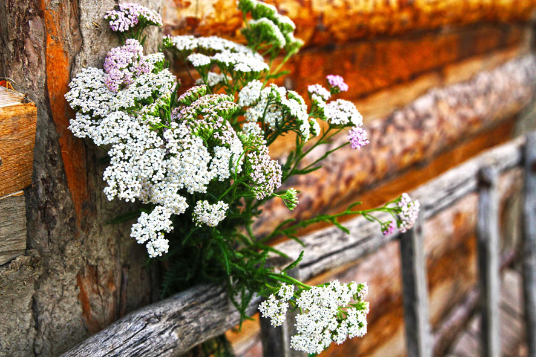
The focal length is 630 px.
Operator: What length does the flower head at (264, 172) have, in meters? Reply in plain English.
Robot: Somewhere around 0.052 metres.
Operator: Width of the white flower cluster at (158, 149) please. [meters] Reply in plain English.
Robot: Just about 0.160 metres.
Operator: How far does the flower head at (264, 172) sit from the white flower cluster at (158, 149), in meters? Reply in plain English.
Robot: Just about 0.114 metres.
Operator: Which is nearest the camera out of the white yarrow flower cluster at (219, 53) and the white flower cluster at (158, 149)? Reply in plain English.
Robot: Going with the white flower cluster.
